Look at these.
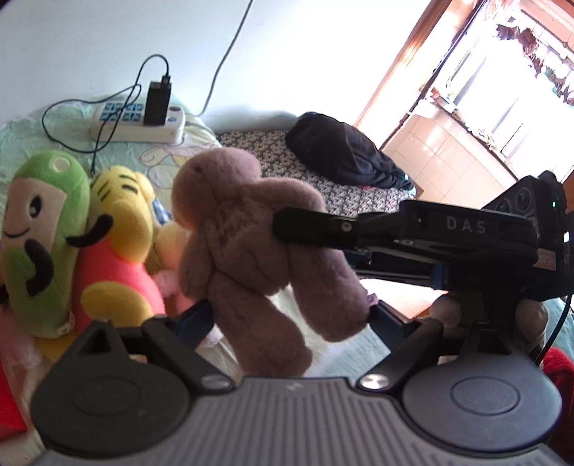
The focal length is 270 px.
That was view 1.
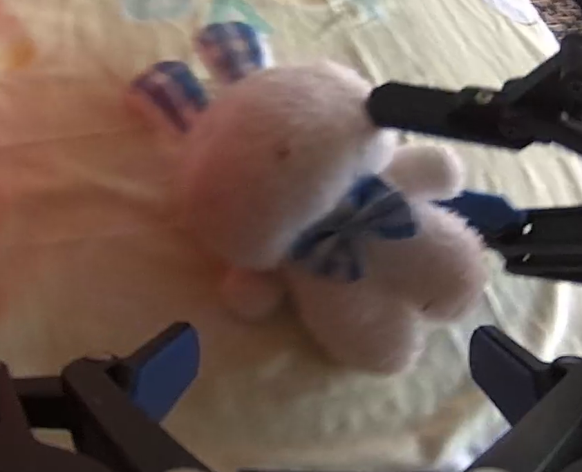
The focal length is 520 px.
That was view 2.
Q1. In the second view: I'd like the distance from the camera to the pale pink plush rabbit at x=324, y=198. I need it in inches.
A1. 6.4

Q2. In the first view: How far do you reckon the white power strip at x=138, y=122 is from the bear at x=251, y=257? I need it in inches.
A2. 15.1

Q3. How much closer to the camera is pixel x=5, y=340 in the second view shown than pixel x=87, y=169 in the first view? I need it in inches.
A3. 5.6

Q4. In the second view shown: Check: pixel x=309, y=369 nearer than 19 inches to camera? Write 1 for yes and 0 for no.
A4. 1

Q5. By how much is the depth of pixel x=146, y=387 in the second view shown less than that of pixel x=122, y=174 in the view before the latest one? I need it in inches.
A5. 3.5

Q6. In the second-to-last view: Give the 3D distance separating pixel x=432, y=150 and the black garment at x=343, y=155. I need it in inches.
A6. 73.8

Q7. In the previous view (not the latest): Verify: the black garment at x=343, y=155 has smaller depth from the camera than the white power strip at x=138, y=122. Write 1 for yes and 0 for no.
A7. 0

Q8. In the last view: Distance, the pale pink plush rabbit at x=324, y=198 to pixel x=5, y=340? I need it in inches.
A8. 4.9

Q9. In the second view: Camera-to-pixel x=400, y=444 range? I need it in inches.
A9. 7.3

